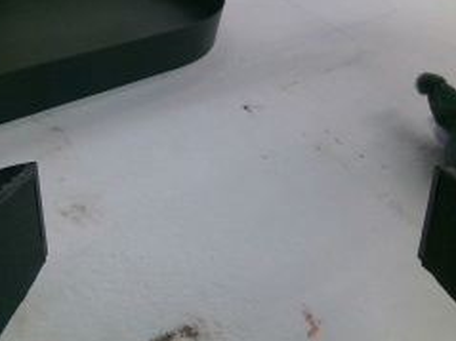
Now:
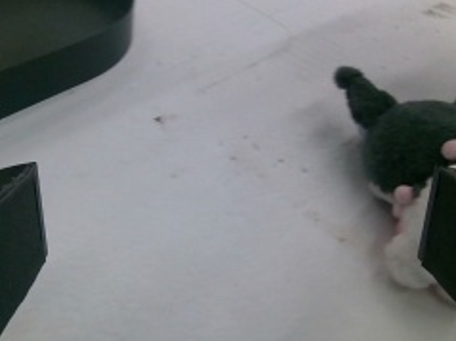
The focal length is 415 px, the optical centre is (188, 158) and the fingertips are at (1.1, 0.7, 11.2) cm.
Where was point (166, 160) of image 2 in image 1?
[256, 144]
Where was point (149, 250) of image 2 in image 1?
[248, 219]
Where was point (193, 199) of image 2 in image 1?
[284, 179]
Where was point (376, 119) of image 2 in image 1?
out of view
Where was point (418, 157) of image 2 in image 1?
out of view
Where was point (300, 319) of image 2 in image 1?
[392, 294]
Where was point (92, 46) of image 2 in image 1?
[180, 38]
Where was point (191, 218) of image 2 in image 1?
[283, 195]
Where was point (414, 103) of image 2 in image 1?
out of view
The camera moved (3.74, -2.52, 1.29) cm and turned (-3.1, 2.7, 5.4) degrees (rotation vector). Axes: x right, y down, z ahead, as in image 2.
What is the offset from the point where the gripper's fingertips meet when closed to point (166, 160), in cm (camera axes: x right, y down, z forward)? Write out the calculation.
Same point in image 1: (256, 144)
Lens distortion: small
With the camera's turn undone = (256, 144) rotated by (3.1, -2.7, -5.4) degrees = (234, 116)
Disparity in x = 234 - 166 = 68 px
Pixels from centre = 234 - 188 = 46 px
Depth = (focal length * move right - pixels from centre * move ahead) / disparity = (415 * 3.74 - 46 * 1.29) / 68 = (1552.1 - 59.34) / 68 = 1492.76 / 68 = 22.0 cm
Right of the camera = (x - centre x) * depth / focal length = (166 - 188) * 22.0 / 415 = -1.2 cm
Down from the camera = (y - centre y) * depth / focal length = (160 - 158) * 22.0 / 415 = 0.1 cm
From the fingertips = (right, down, depth) - fingertips = (-1.2, 0.1, 22.0) - (1.1, 0.7, 11.2) = (-2.3, -0.6, 10.8) cm
Would the fingertips close on that exact spot? no
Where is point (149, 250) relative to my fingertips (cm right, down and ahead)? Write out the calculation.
Same point in image 1: (248, 219)
Lens distortion: small
With the camera's turn undone = (248, 219) rotated by (3.1, -2.7, -5.4) degrees = (232, 191)
Disparity in x = 232 - 149 = 83 px
Pixels from centre = 232 - 188 = 44 px
Depth = (focal length * move right - pixels from centre * move ahead) / disparity = (415 * 3.74 - 44 * 1.29) / 83 = (1552.1 - 56.76) / 83 = 1495.34 / 83 = 18.0 cm
Right of the camera = (x - centre x) * depth / focal length = (149 - 188) * 18.0 / 415 = -1.7 cm
Down from the camera = (y - centre y) * depth / focal length = (250 - 158) * 18.0 / 415 = 4.0 cm
From the fingertips = (right, down, depth) - fingertips = (-1.7, 4.0, 18.0) - (1.1, 0.7, 11.2) = (-2.8, 3.3, 6.8) cm
Would the fingertips close on that exact spot? no
